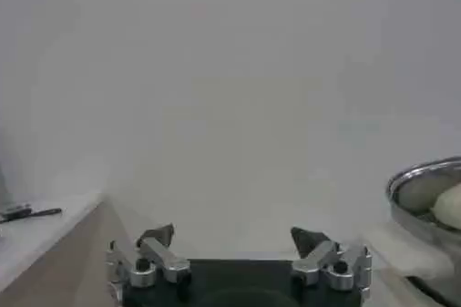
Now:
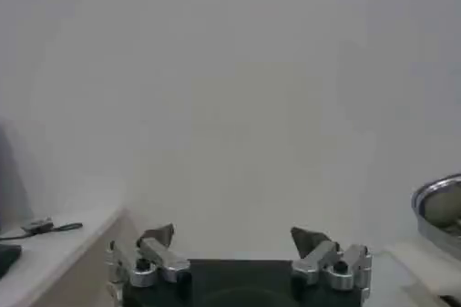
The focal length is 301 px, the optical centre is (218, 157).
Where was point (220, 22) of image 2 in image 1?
[205, 6]
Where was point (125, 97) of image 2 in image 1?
[106, 81]
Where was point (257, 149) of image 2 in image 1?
[240, 137]
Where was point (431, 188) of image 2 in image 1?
[406, 175]
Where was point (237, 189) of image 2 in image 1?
[220, 177]
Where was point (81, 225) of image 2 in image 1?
[60, 210]
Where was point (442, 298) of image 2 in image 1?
[408, 279]
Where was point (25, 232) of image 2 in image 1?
[1, 218]
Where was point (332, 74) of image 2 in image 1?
[317, 62]
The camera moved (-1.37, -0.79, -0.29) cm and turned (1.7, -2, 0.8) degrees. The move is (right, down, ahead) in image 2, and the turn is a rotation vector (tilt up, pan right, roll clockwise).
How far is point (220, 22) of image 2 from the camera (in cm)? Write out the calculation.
In image 1: (205, 6)
Lens distortion: small
Corrected for the turn = (205, 6) rotated by (-1.7, 2, -0.8) degrees = (214, 17)
Parallax in x = 214 - 220 = -6 px, too small to triangulate
Depth by eye ≈ 59.3 cm
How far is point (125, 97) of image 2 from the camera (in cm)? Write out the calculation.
In image 1: (106, 81)
Lens distortion: small
Corrected for the turn = (106, 81) rotated by (-1.7, 2, -0.8) degrees = (118, 93)
Parallax in x = 118 - 125 = -7 px, too small to triangulate
Depth by eye ≈ 63.3 cm
